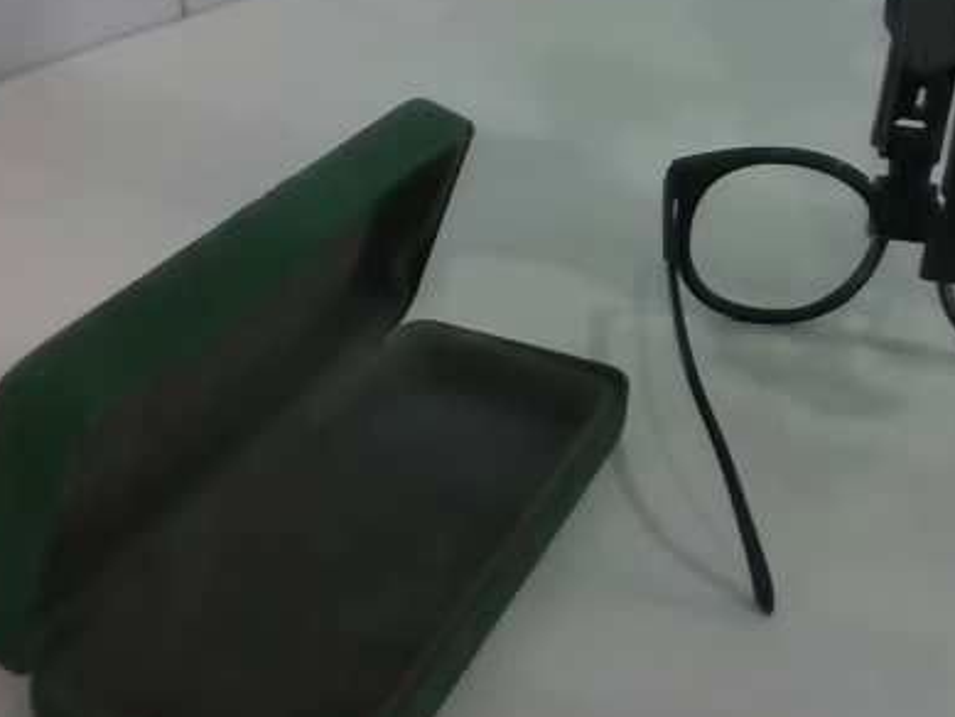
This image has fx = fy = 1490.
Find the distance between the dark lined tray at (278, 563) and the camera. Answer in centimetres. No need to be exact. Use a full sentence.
Looking through the camera, the dark lined tray at (278, 563) is about 32 centimetres away.
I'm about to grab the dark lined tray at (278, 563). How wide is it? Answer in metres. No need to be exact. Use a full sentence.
Side to side, the width of the dark lined tray at (278, 563) is about 0.10 metres.
